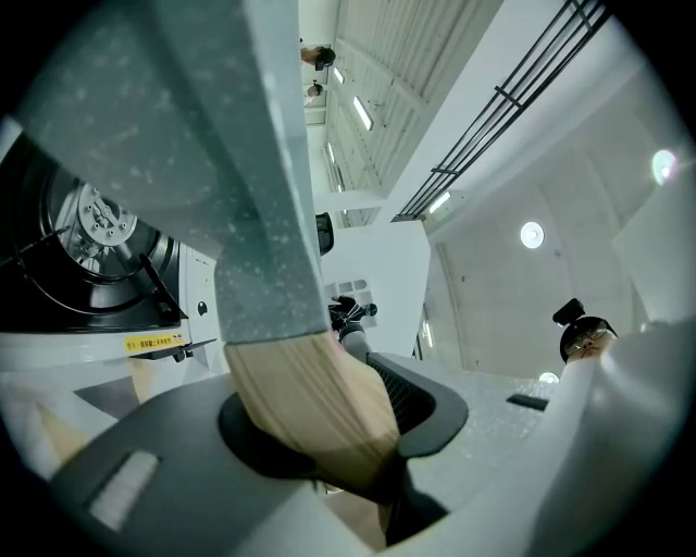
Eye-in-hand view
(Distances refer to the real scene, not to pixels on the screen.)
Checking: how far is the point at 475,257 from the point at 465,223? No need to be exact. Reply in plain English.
~3 feet
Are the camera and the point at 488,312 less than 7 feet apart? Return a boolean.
false
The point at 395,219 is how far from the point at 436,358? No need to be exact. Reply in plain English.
My estimate is 19 feet.
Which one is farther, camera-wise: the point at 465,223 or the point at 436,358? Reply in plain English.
The point at 436,358.
